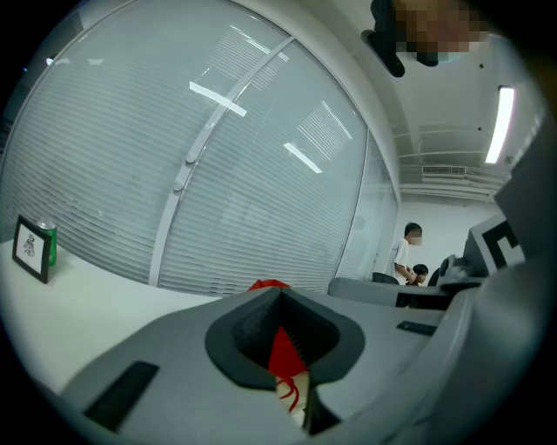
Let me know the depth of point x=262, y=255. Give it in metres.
It's about 0.526 metres away.
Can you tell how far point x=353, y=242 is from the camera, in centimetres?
Maybe 97.6 centimetres.
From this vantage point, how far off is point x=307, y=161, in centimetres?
Maybe 60.0 centimetres.
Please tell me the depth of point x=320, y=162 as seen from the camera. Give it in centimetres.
Depth: 65.2 centimetres.
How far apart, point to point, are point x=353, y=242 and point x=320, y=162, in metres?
Straight line: 0.709 metres.
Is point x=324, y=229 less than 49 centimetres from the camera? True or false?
False
